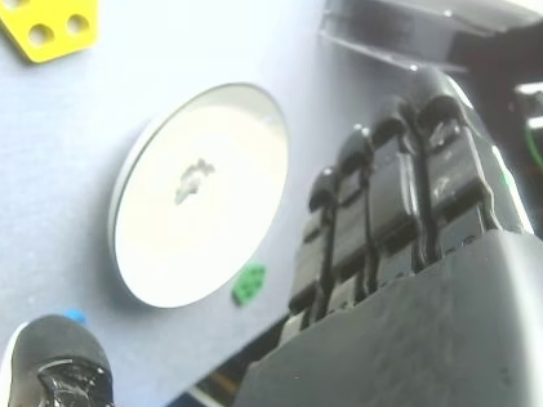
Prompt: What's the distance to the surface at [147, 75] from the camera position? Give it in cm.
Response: approximately 29.1 centimeters

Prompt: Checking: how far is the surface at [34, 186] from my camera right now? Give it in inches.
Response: approximately 10.0 inches

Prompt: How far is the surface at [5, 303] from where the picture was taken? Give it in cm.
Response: approximately 26.0 centimeters

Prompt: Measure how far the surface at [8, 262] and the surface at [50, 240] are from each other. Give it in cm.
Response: approximately 2.5 centimeters

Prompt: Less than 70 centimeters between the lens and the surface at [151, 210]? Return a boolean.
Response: true

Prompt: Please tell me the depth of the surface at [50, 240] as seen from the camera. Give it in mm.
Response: approximately 272 millimeters

